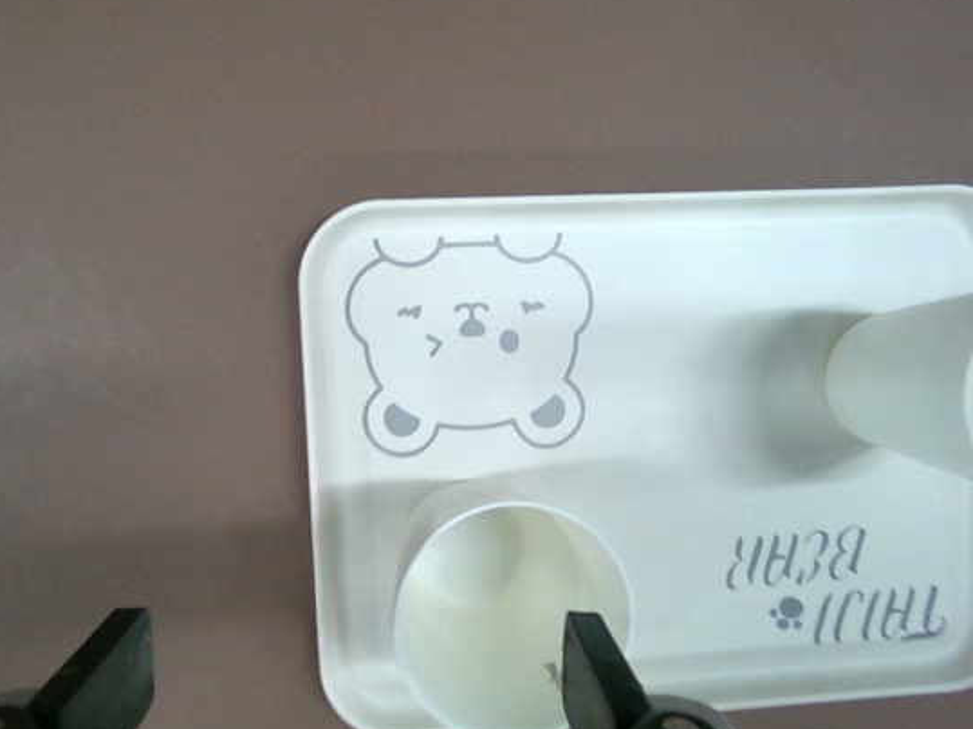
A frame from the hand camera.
Operator: Is the cup at (x=497, y=562) on the gripper's line, within 3.2 cm? Yes or no?
Robot: no
Operator: What's the left-right and up-down distance between where the gripper is pointing and the tray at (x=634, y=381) in cm? Just the number. Count right and up as positive.
Robot: [11.0, 5.2]
Operator: Moving forward 30 cm along where it's aimed, does the hand stay short of the cup at (x=497, y=562)? Yes or no?
Robot: no
